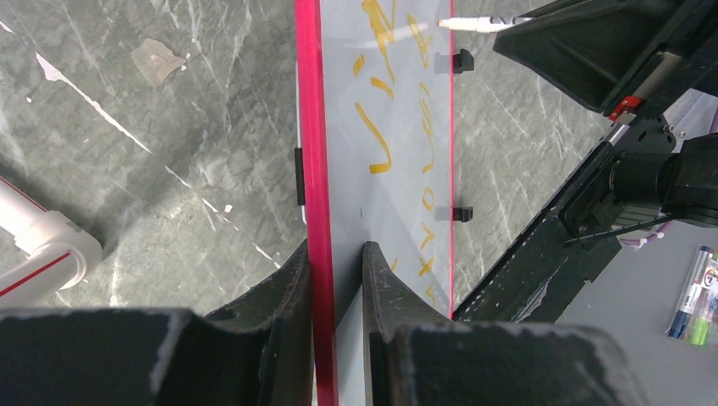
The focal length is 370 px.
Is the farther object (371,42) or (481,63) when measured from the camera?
(481,63)

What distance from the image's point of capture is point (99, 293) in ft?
0.978

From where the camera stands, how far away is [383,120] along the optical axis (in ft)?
0.530

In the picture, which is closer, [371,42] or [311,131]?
[311,131]

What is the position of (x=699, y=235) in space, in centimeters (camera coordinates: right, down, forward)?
(49.8, 4.4, 52.7)

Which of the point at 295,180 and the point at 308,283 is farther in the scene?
the point at 295,180

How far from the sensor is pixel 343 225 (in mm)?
130

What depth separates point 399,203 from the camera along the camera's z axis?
183 millimetres

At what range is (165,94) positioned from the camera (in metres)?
0.296

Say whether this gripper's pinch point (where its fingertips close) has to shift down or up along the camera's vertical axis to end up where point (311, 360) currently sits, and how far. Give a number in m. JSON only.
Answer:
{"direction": "down", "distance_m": 0.026}

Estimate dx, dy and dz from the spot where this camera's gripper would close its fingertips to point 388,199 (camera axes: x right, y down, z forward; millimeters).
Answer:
(20, -20, 21)

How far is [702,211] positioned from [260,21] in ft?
1.458

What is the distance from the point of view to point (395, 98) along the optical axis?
17.7 cm

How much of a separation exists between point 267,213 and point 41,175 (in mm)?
172

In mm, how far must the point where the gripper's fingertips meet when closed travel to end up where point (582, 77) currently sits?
186

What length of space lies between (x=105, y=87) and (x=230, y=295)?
0.199 metres

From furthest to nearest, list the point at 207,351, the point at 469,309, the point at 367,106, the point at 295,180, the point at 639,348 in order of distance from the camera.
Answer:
the point at 639,348 > the point at 469,309 > the point at 295,180 > the point at 367,106 > the point at 207,351

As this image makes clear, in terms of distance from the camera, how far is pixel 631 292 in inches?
19.51

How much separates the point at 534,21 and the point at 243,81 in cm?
22.6

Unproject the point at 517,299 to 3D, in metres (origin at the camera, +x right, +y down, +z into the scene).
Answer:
(0.191, 0.113, 0.435)

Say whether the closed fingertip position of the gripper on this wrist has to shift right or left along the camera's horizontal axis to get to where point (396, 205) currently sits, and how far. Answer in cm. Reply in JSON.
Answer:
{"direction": "right", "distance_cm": 2.5}

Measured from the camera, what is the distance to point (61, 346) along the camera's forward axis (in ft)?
0.107

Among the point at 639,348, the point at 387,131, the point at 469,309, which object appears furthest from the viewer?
the point at 639,348

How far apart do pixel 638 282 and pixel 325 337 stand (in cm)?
55.6

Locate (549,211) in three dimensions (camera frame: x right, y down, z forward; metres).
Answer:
(0.229, 0.008, 0.434)

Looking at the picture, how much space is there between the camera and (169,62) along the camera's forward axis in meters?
0.292

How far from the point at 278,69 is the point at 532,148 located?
293mm
